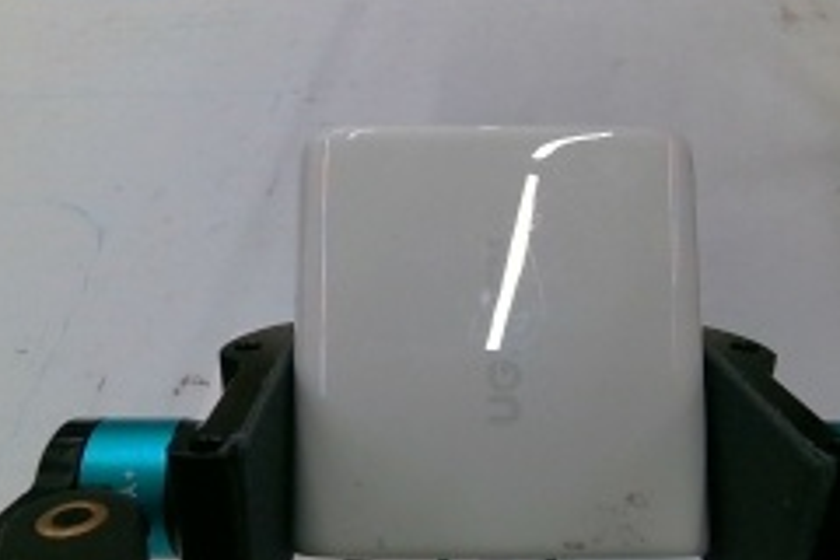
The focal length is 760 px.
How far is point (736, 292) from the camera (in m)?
0.262
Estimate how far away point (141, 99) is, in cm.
37.8
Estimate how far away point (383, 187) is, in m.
0.090
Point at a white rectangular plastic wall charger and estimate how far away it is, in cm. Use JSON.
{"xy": [498, 337], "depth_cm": 8.8}
